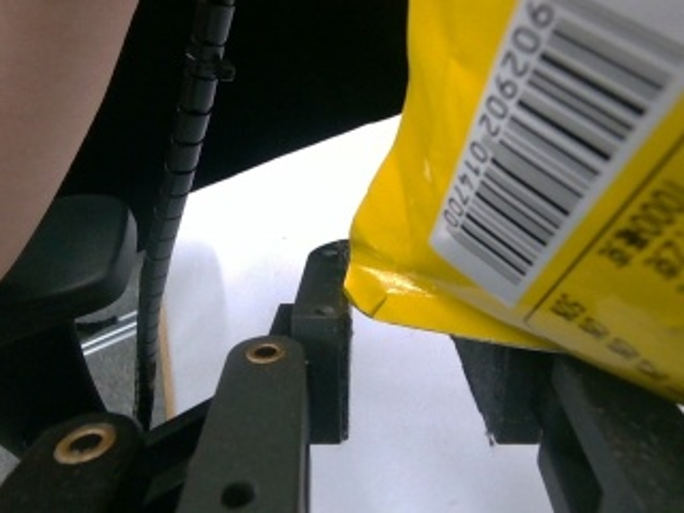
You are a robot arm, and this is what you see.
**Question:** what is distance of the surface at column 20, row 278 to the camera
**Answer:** 23 cm.

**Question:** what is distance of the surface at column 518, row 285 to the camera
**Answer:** 6 cm.

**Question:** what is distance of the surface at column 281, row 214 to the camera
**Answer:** 32 cm.

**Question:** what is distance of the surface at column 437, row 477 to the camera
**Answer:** 19 cm.

